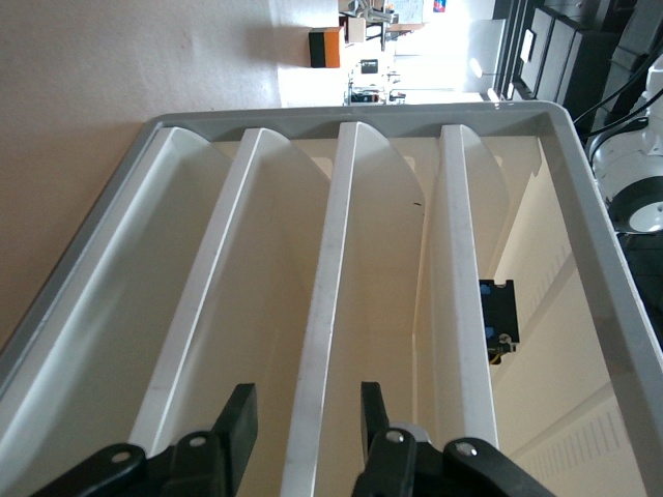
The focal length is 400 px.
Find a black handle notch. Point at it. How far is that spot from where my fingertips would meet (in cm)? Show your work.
Where the fingertips would meet: at (309, 404), depth ≈ 16.4 cm
Black handle notch: at (497, 322), depth ≈ 19.8 cm
Forward = object depth - fingertip depth = 19.8 - 16.4 = 3.4 cm
Right of the fingertips ≈ 9.1 cm
Down from the fingertips ≈ -2.8 cm
Straight-line distance = √(forward² + right² + down²) = √(3.4² + 9.1² + (-2.8)²) = 10.1 cm
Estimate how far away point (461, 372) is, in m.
0.163
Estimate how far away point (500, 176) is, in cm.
28.3
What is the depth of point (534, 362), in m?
0.259
